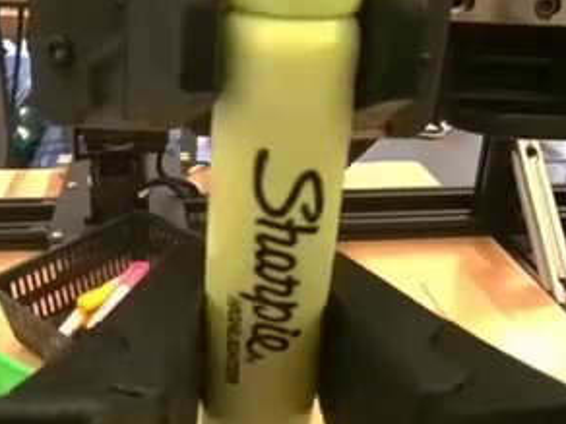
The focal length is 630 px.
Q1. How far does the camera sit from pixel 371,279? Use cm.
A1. Roughly 9.3 cm.

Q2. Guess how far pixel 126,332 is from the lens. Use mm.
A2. Its depth is about 71 mm.

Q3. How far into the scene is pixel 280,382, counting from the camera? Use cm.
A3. Estimated at 8.8 cm.

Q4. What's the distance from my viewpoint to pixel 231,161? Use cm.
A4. Roughly 7.4 cm.

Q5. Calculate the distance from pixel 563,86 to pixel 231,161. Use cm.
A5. Roughly 12.0 cm.

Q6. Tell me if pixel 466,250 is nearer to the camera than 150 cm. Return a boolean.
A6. True

